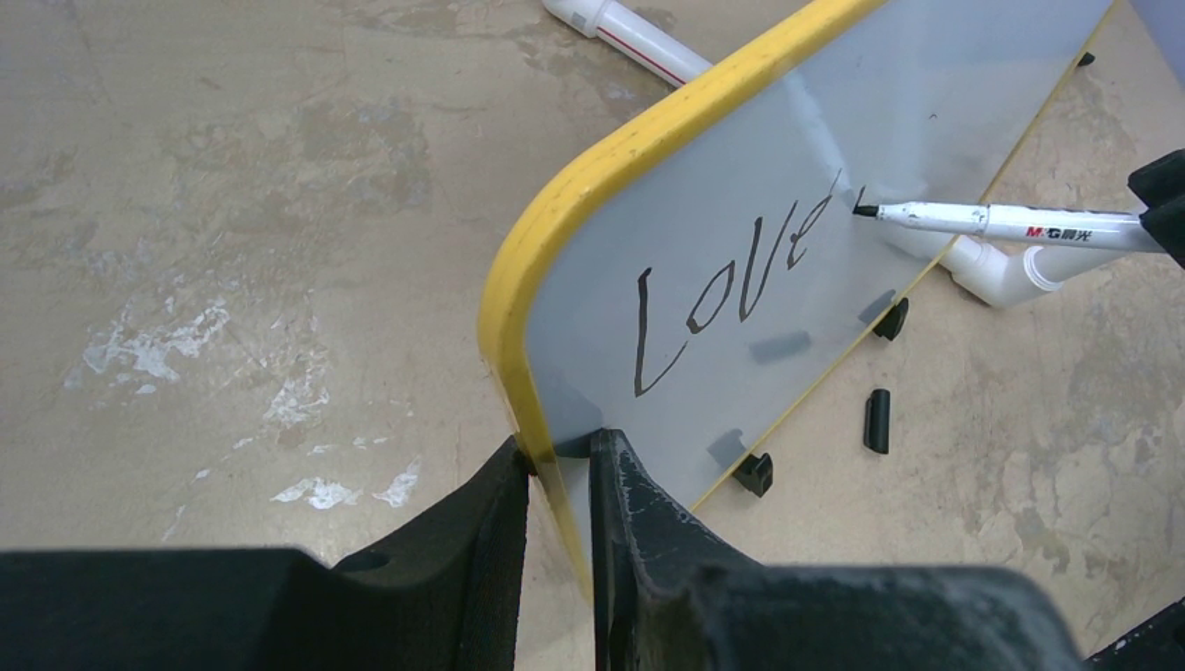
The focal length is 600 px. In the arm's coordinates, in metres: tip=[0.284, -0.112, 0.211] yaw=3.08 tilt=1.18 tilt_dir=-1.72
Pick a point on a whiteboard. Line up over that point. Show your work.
Whiteboard: at (717, 280)
Where the gripper would land: (569, 439)
Offset right in the image ≈ 0.029 m
Offset up in the image ≈ 0.033 m
Image right, in the arm's axes = (cos(yaw), sin(yaw)) = (cos(3.08), sin(3.08)) = (-0.998, 0.062)
Image up, in the arm's axes = (-sin(yaw), cos(yaw)) = (-0.062, -0.998)
Move = offset right × image right + offset up × image up = 0.029 × (-0.998, 0.062) + 0.033 × (-0.062, -0.998) = (-0.031, -0.031) m
New position = tip + move = (0.284, -0.112) + (-0.031, -0.031) = (0.253, -0.143) m
Length of the move = √((-0.031)² + (-0.031)²) = 0.044 m
Lined up already (within 0.02 m)? 0.044 ≥ 0.02, so no
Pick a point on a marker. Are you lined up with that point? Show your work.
Marker: at (1087, 229)
Where the gripper would land: (569, 439)
Offset right in the image ≈ 0.135 m
Offset up in the image ≈ 0.056 m
Image right, in the arm's axes = (cos(yaw), sin(yaw)) = (cos(3.08), sin(3.08)) = (-0.998, 0.062)
Image up, in the arm's axes = (-sin(yaw), cos(yaw)) = (-0.062, -0.998)
Move = offset right × image right + offset up × image up = 0.135 × (-0.998, 0.062) + 0.056 × (-0.062, -0.998) = (-0.138, -0.048) m
New position = tip + move = (0.284, -0.112) + (-0.138, -0.048) = (0.146, -0.160) m
Length of the move = √((-0.138)² + (-0.048)²) = 0.146 m
Lined up (within 0.02 m)? 0.146 ≥ 0.02, so no
